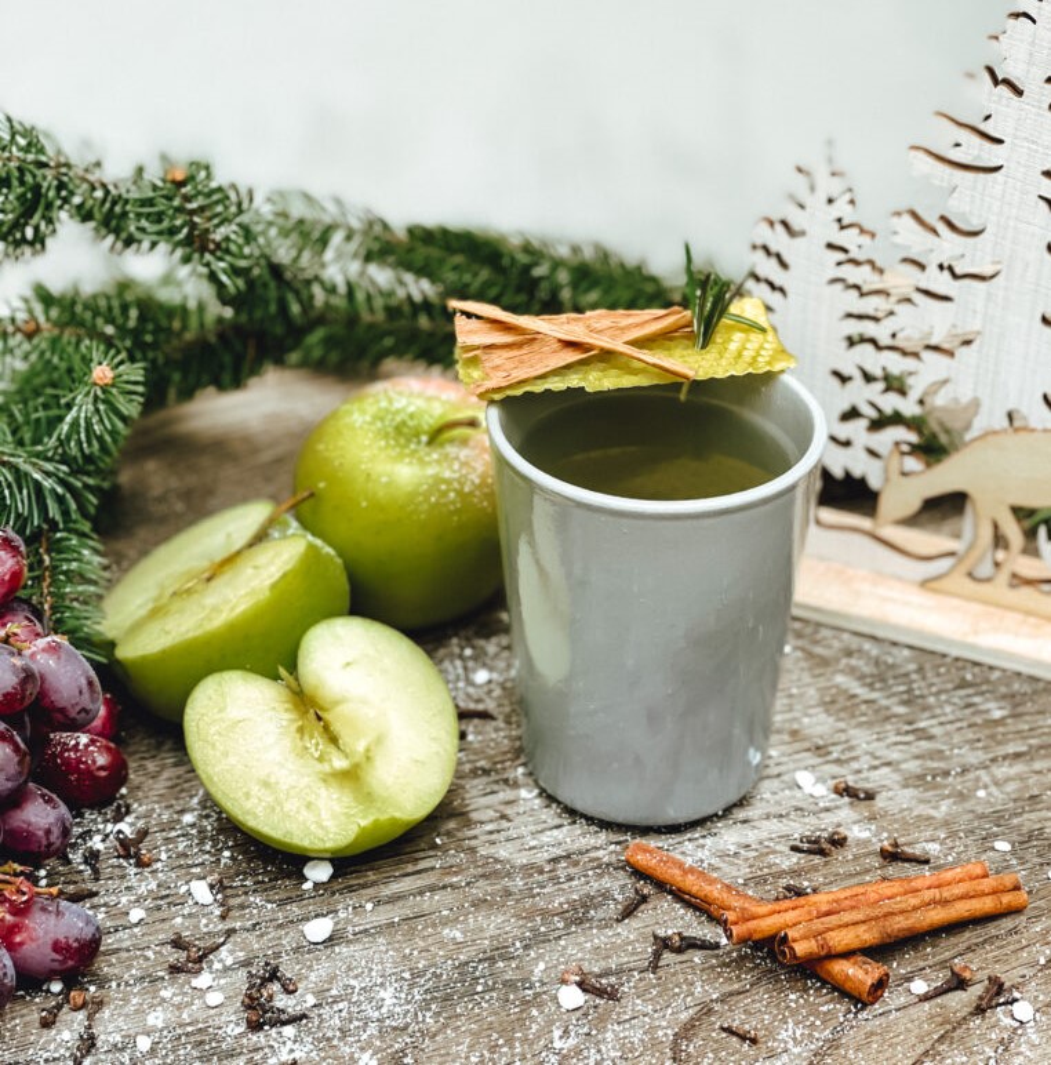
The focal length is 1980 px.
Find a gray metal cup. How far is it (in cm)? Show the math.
Position in the image: (653, 614)
Edge pixels: (619, 821), (698, 382)
Span in pixels = sqrt((698 - 619)**2 + (821 - 382)**2) = 446 px
Actual span ~ 11.0 cm
Distance = focal length * actual span / span in pixels = 1980 * 11.0 / 446 = 48.8 cm
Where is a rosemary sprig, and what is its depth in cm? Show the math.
Position in the image: (712, 301)
Edge pixels: (686, 246), (757, 331)
Span in pixels = sqrt((757 - 686)**2 + (331 - 246)**2) = 111 px
Actual span ~ 2.8 cm
Distance = focal length * actual span / span in pixels = 1980 * 2.8 / 111 = 49.9 cm
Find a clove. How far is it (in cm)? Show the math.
Position in the image: (677, 947)
Edge pixels: (650, 952), (720, 942)
Span in pixels = sqrt((720 - 650)**2 + (952 - 942)**2) = 71 px
Actual span ~ 1.7 cm
Distance = focal length * actual span / span in pixels = 1980 * 1.7 / 71 = 47.4 cm
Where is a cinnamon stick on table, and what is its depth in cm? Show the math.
Position in the image: (872, 898)
Edge pixels: (723, 929), (1013, 873)
Span in pixels = sqrt((1013 - 723)**2 + (929 - 873)**2) = 295 px
Actual span ~ 7.2 cm
Distance = focal length * actual span / span in pixels = 1980 * 7.2 / 295 = 48.3 cm
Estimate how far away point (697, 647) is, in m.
0.48
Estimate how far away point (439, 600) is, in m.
0.58
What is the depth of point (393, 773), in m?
0.50
